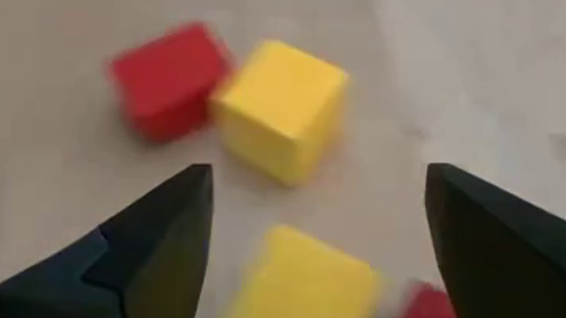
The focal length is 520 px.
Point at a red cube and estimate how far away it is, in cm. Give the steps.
Position in the image: (168, 79)
Opposite edges: (155, 41), (195, 128)
Span in the image = sqrt((195 - 155)^2 + (128 - 41)^2) = 96 px
Actual span: about 3.3 cm
Depth = focal length * actual span / span in the image = 520 * 3.3 / 96 = 17.9 cm
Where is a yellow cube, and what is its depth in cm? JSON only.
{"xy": [280, 109], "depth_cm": 15.3}
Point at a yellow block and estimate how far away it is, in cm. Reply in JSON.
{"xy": [299, 304], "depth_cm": 11.9}
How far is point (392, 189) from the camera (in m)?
0.17
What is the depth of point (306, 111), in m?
0.15
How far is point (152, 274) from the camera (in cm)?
6.9
